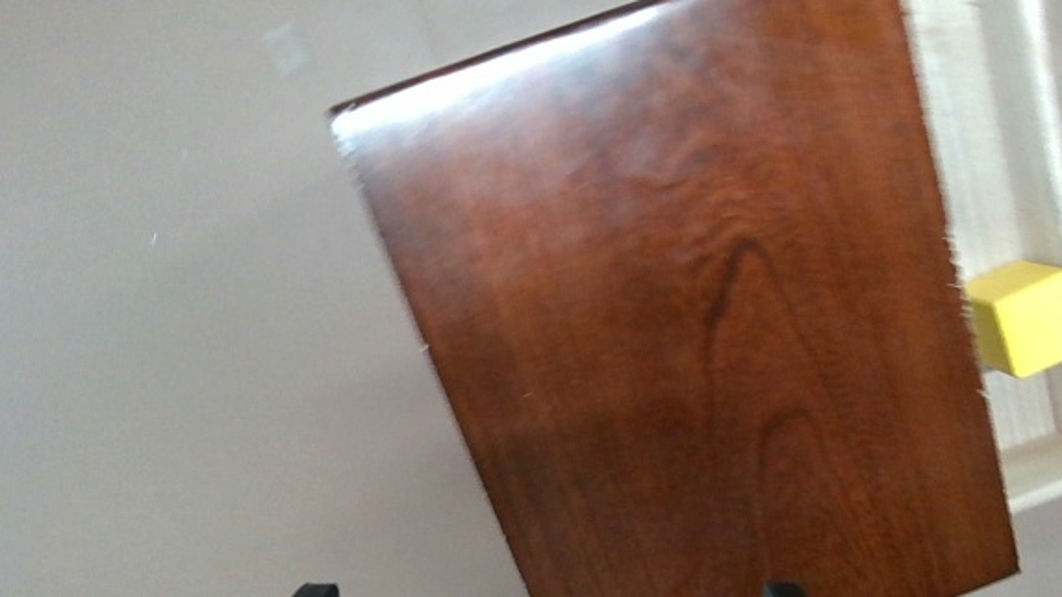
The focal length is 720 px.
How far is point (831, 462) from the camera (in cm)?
36.5
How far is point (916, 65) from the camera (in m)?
0.32
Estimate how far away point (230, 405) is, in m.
0.54
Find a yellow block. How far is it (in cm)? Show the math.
Position in the image: (1031, 325)
Edge pixels: (1013, 264), (1043, 369)
Apparent size = sqrt((1043 - 1013)^2 + (369 - 264)^2) = 109 px
Real size: about 6.5 cm
Distance from the camera = focal length * real size / apparent size = 720 * 6.5 / 109 = 42.9 cm
